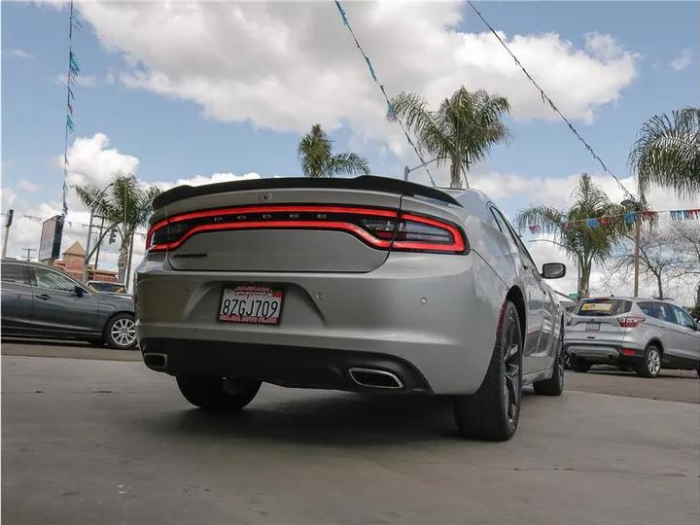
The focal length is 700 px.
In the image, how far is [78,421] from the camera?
387 cm

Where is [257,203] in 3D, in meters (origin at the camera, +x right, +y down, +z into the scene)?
(-0.46, -0.29, 3.50)

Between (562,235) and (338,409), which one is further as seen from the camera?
(562,235)

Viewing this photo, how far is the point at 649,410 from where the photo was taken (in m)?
5.88

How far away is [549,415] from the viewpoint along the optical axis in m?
5.38

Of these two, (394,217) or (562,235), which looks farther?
(562,235)

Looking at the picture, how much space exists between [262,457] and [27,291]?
369 inches

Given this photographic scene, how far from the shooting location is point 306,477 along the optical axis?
293 centimetres

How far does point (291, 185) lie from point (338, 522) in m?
1.68

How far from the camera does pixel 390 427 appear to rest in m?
4.31

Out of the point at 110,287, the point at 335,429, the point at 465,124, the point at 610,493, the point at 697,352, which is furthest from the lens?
the point at 110,287

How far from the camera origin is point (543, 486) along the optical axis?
310 cm

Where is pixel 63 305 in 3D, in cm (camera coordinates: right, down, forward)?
(-467, 71, 1147)

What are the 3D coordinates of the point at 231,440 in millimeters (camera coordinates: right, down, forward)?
(-603, 910, 3590)

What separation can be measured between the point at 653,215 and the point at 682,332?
36.1 feet

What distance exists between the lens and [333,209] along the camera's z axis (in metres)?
3.38

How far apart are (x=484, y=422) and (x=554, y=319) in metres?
2.66

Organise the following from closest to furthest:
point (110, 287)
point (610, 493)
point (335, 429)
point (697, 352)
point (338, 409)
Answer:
1. point (610, 493)
2. point (335, 429)
3. point (338, 409)
4. point (697, 352)
5. point (110, 287)

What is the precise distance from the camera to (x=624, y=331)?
39.2ft

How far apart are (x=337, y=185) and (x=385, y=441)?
1431mm

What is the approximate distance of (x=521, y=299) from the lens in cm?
446

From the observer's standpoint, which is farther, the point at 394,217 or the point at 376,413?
the point at 376,413

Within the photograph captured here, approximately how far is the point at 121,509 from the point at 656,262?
42.1 meters
